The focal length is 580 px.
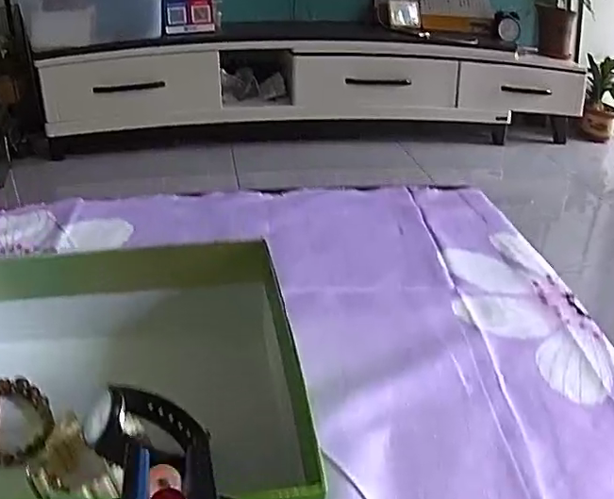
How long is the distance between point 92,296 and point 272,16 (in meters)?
1.935

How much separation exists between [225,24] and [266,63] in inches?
8.90

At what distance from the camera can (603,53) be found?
2.319m

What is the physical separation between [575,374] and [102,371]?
1.123 feet

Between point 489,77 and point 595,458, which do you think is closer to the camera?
point 595,458

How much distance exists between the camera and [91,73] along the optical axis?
1747mm

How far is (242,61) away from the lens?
6.358 ft

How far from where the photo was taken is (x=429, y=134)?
7.187 ft

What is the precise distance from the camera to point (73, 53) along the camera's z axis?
1.708 m

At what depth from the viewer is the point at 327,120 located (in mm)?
2064

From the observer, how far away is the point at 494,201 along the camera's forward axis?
5.796ft

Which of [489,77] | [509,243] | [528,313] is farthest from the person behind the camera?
[489,77]

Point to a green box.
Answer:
[299, 359]

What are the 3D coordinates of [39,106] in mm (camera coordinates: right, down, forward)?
(-915, -529, 1851)

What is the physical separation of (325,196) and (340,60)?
1400mm

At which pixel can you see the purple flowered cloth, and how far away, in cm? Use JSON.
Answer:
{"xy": [511, 407], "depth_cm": 36.4}

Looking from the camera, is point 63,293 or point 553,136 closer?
point 63,293

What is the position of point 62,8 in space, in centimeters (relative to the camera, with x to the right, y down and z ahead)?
(-74.2, -80.3, 165.0)

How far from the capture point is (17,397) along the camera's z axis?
1.107ft
